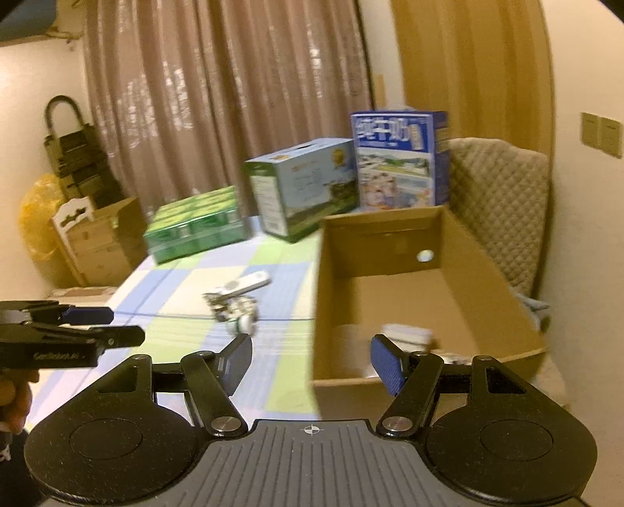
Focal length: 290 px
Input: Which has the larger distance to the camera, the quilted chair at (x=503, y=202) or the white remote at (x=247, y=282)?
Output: quilted chair
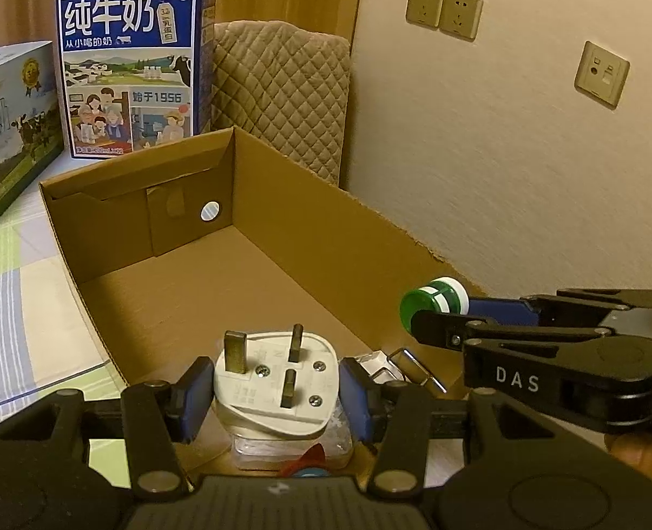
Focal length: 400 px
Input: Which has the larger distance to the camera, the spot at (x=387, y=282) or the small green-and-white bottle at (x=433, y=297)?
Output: spot at (x=387, y=282)
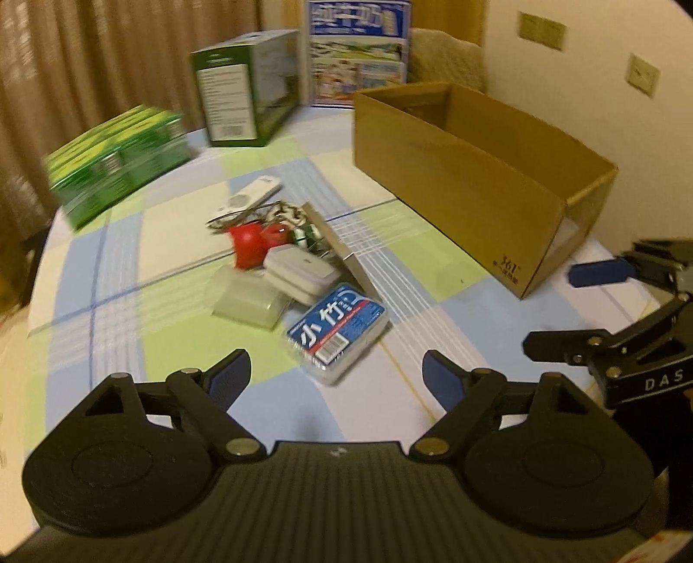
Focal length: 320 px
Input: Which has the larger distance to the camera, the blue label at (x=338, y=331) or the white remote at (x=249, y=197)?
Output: white remote
